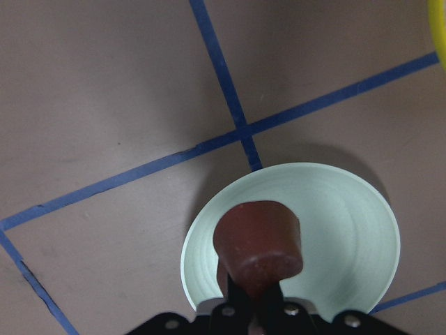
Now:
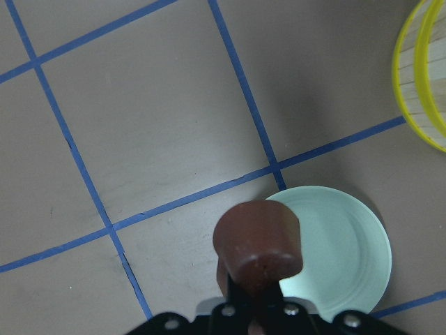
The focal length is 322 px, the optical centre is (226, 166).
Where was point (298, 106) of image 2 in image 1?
[282, 32]
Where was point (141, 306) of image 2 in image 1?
[62, 326]
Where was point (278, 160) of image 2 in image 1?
[249, 121]
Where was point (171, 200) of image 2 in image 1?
[85, 185]
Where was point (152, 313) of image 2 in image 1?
[78, 331]
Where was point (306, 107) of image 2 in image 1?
[296, 35]
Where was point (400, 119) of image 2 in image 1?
[434, 56]
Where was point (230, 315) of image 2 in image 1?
on the gripper
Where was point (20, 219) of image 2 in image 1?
out of view
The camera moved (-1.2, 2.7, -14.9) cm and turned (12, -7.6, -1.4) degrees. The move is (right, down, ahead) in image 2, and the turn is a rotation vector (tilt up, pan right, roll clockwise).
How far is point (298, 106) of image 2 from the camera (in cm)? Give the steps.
Match in image 1: (282, 32)
Lens distortion: small
Corrected for the turn = (282, 32) rotated by (-12, 7.6, 1.4) degrees = (325, 105)
Parallax in x = 325 - 298 = 27 px
Pixels from centre = 325 - 226 = 99 px
Depth = (focal length × move right - pixels from centre × move ahead) / parallax = (322 × (-1.2) - 99 × (-14.9)) / 27 = (-386.4 - (-1475.1)) / 27 = 1088.7 / 27 = 40.3 cm
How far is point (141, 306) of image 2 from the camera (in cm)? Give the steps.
Match in image 1: (62, 326)
Lens distortion: small
Corrected for the turn = (62, 326) rotated by (-12, 7.6, 1.4) degrees = (90, 403)
Parallax in y = 403 - 306 = 97 px
Pixels from centre = 403 - 166 = 237 px
Depth = (focal length × move down - pixels from centre × move ahead) / parallax = (322 × 2.7 - 237 × (-14.9)) / 97 = (869.4 - (-3531.3)) / 97 = 4400.7 / 97 = 45.4 cm
